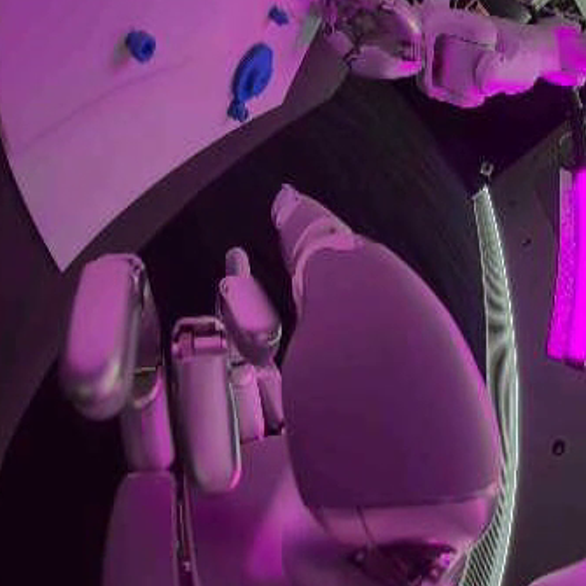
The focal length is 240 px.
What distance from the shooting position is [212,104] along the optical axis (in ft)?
0.70

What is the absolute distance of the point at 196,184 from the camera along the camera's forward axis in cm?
32.0

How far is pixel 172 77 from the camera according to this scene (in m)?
0.14

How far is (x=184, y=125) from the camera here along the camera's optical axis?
19.6 cm

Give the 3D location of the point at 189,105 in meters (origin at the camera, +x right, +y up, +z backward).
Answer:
(-0.098, 0.140, -0.183)

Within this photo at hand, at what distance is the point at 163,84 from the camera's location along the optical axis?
13.8 centimetres

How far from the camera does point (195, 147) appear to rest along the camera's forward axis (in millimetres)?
240

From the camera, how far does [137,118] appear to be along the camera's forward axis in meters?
0.14

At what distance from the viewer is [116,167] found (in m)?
0.15

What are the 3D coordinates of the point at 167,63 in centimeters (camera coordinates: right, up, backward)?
(-9.3, 13.2, -12.6)

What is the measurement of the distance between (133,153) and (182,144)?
0.07 meters

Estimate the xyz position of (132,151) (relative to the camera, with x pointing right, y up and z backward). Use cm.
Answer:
(-13.3, 9.2, -15.4)

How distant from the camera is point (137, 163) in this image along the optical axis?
0.17 metres
